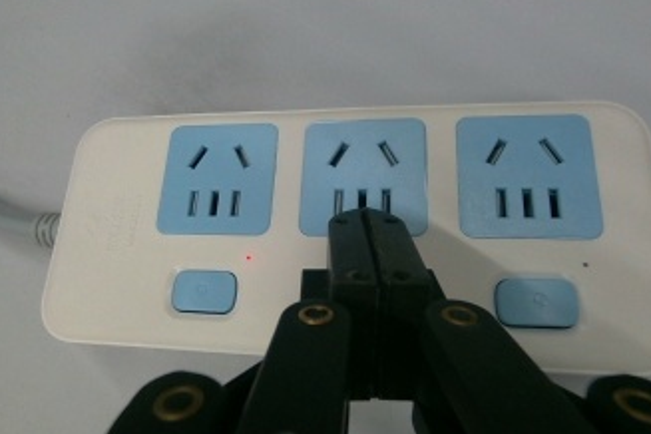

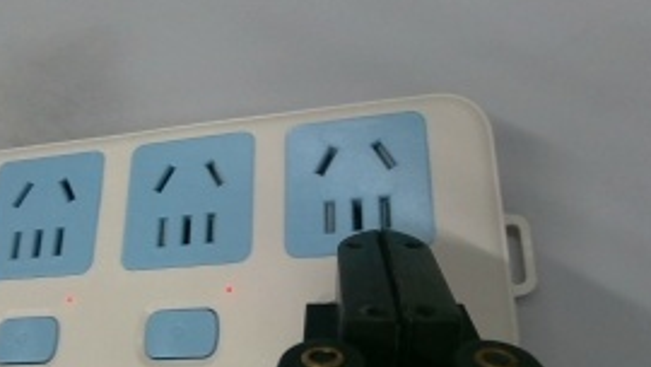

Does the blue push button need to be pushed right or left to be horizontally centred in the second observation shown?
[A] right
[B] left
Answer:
[A] right
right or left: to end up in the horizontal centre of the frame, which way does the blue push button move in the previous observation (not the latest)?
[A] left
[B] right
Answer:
[A] left
